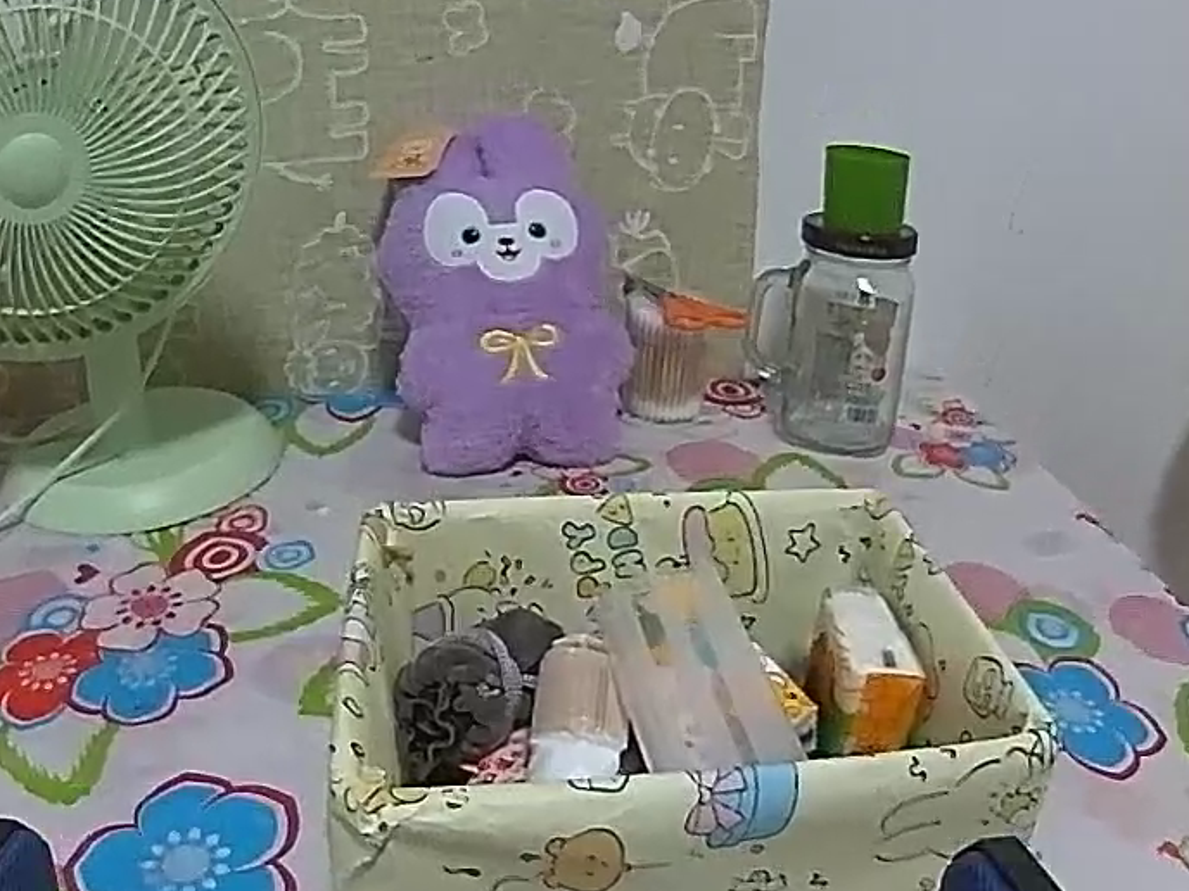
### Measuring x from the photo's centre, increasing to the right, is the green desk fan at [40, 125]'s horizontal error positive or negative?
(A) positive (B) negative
B

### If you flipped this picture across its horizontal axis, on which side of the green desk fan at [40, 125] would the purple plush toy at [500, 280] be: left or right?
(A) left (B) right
B

